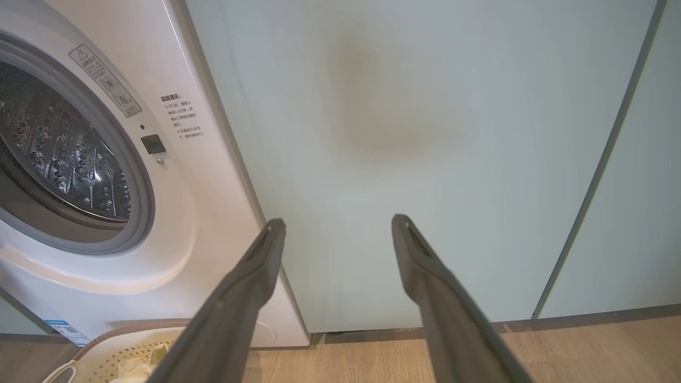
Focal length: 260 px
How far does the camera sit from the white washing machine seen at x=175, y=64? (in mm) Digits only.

245

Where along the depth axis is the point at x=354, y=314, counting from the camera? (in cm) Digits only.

46.4

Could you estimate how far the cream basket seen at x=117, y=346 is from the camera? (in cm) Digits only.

49.1

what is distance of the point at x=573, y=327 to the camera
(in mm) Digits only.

518

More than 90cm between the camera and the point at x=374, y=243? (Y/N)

N

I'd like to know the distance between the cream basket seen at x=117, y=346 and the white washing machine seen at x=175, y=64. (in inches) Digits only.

22.3

